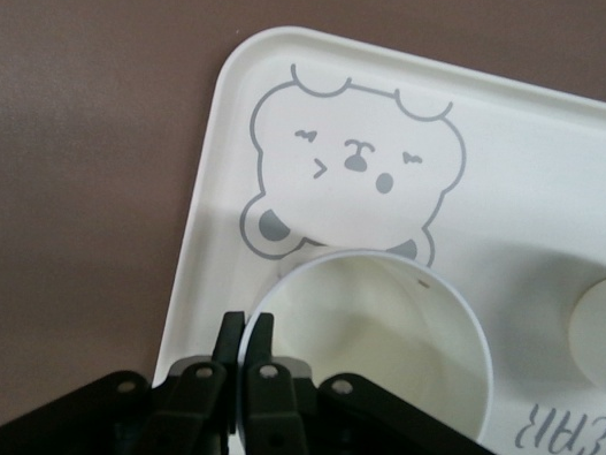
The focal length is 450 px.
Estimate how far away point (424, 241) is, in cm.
21.2
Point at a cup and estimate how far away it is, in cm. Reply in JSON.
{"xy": [369, 313], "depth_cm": 20.4}
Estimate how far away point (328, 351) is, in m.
0.207
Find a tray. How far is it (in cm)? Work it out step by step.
Location: (499, 181)
Edges: (193, 196), (595, 283)
Size in pixels = √((595 − 193)² + (283 − 196)²) = 411 px
True size ≈ 20.0 cm
Depth = focal length × true size ÷ size in pixels = 450 × 20.0 ÷ 411 = 21.9 cm
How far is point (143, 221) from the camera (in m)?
0.207
